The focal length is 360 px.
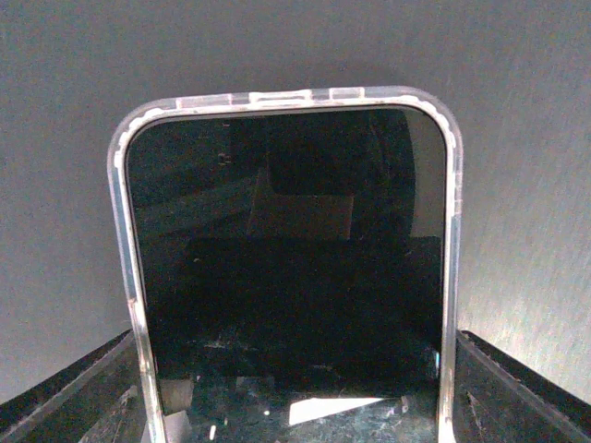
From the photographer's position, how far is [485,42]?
0.077 m

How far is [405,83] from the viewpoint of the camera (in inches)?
3.13

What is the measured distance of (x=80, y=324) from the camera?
3.74 inches

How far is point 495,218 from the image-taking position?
0.088 metres

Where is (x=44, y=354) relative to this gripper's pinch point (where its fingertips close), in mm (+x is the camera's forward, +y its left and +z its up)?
(2, 69, -3)

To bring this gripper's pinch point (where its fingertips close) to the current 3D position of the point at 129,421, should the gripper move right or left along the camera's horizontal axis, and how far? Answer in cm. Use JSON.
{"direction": "left", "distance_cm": 3.8}

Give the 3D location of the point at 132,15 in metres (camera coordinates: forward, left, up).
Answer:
(0.076, 0.035, 0.045)

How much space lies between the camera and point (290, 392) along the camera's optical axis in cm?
8.7

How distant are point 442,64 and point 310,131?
1.30 inches

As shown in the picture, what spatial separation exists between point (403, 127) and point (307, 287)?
4.0cm

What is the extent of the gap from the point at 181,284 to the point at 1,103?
0.058m

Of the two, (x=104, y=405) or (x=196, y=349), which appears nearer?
(x=104, y=405)

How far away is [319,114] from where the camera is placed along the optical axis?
75mm

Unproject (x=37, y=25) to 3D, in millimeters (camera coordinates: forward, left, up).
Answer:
(77, 56, 43)

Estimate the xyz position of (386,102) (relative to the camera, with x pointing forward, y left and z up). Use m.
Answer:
(0.074, -0.018, 0.025)

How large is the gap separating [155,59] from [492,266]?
0.307ft

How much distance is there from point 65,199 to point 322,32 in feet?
0.234

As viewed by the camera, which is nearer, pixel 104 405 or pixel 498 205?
pixel 104 405

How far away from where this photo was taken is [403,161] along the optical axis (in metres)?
0.077

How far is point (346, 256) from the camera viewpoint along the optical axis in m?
0.081

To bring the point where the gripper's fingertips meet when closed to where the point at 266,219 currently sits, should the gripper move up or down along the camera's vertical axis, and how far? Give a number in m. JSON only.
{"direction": "up", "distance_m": 0.034}

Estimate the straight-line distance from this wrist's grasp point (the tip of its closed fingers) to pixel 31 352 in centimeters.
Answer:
7.3

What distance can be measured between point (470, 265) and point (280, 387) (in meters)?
0.056

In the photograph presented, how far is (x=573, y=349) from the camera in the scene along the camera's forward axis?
97mm

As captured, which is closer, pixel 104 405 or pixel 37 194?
pixel 104 405
